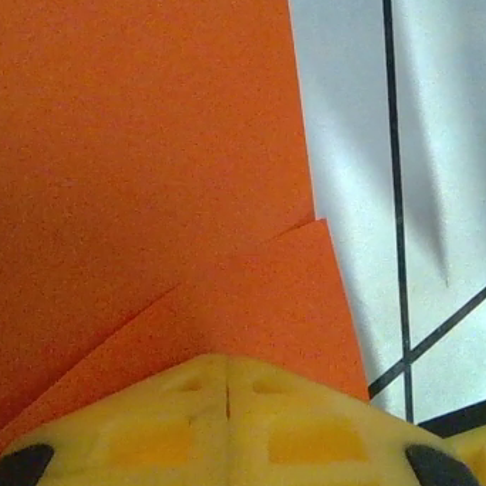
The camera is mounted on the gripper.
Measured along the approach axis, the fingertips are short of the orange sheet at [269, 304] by 14mm.
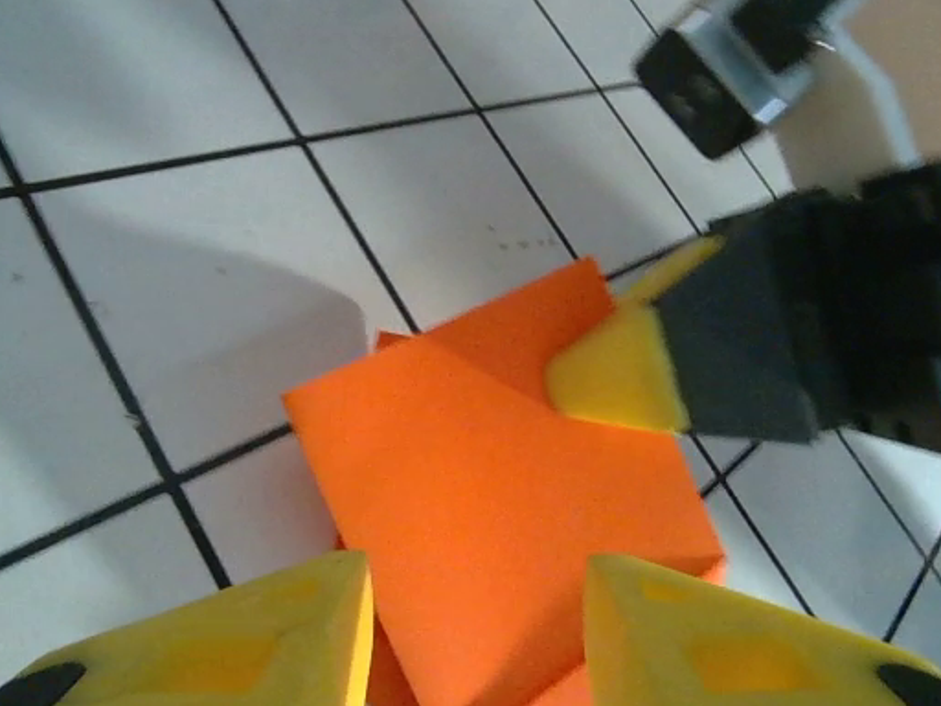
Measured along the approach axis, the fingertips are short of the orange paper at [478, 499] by 85mm.
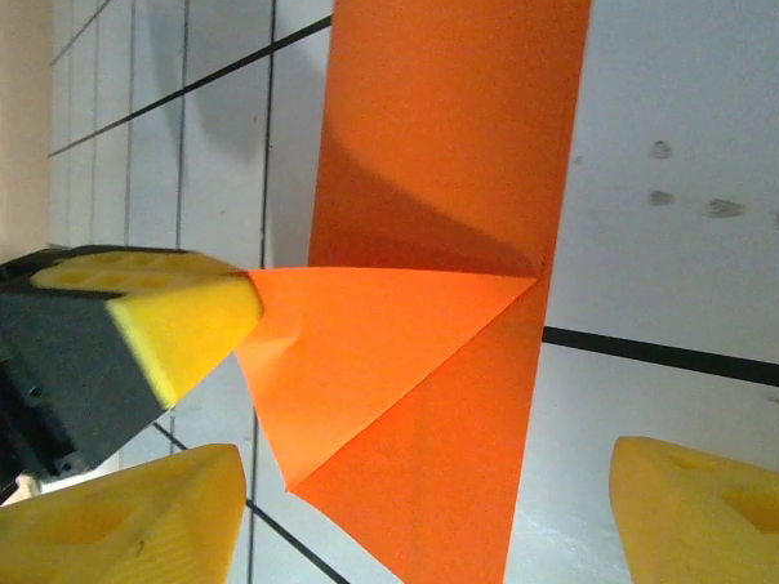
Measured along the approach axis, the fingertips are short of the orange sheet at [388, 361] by 61mm.
